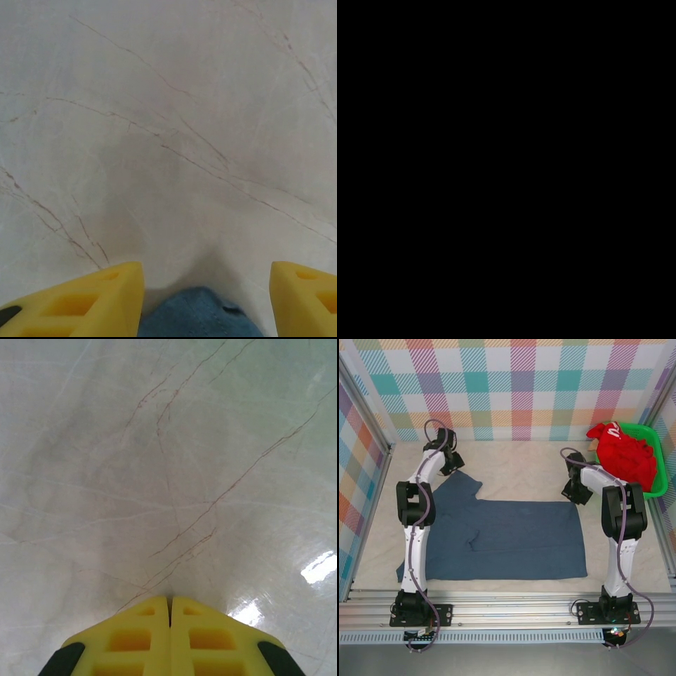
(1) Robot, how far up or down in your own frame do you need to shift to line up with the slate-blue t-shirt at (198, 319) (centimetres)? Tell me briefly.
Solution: It's 2.7 cm down.
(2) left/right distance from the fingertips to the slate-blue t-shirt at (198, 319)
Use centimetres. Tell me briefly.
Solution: 0.3 cm to the left or so.
